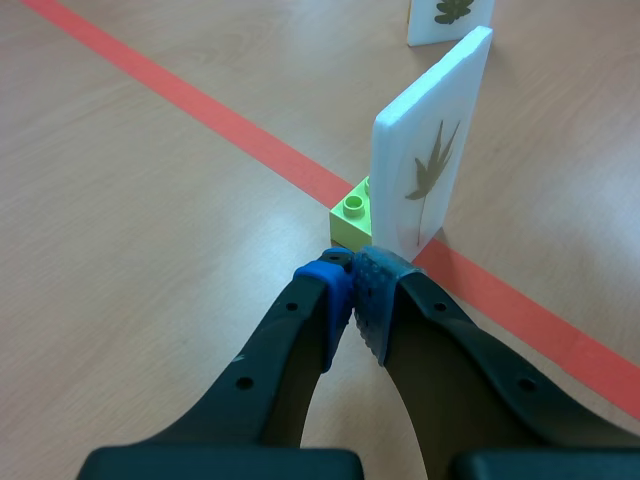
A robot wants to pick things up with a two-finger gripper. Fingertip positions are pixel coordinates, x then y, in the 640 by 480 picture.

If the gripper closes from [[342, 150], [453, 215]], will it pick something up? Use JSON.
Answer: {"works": true}

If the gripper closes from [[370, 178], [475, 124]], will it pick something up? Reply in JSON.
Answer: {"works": false, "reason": "finger_hits_object"}

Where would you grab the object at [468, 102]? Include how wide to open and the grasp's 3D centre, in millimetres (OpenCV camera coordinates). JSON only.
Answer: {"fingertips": [[351, 126], [503, 180]], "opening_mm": 53, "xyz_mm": [33, -32, 130]}

